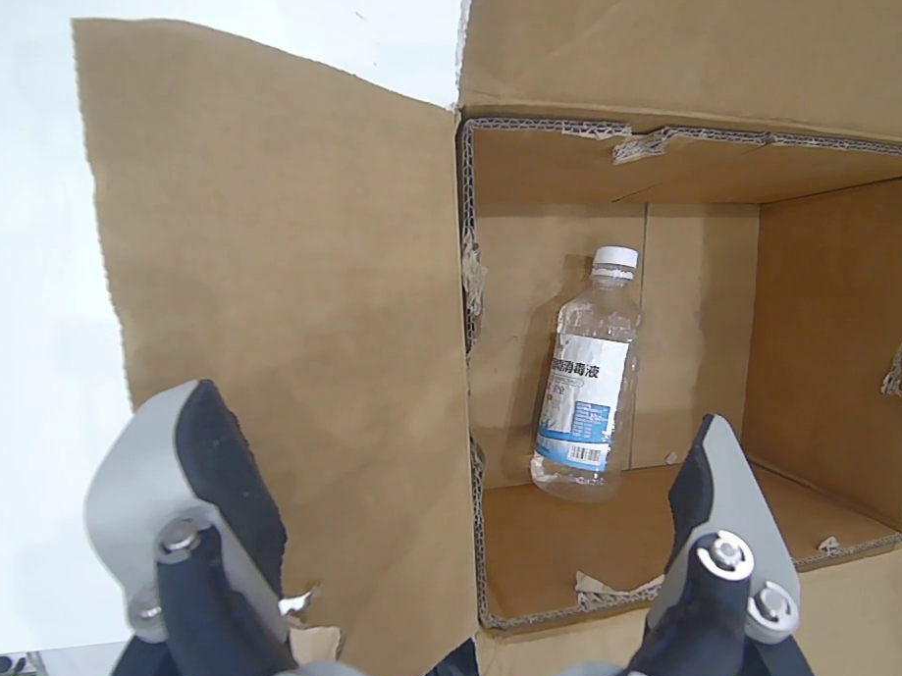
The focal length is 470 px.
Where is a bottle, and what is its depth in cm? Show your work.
Location: (588, 400)
Edges: (571, 500), (619, 246)
Apparent size = √((619 − 571)² + (500 − 246)²) = 258 px
True size ≈ 18.2 cm
Depth = focal length × true size / apparent size = 470 × 18.2 / 258 = 33.2 cm
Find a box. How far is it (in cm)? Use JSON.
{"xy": [802, 66], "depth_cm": 17.7}
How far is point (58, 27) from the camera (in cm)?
26.0
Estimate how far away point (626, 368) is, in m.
0.323
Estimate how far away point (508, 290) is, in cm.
34.8
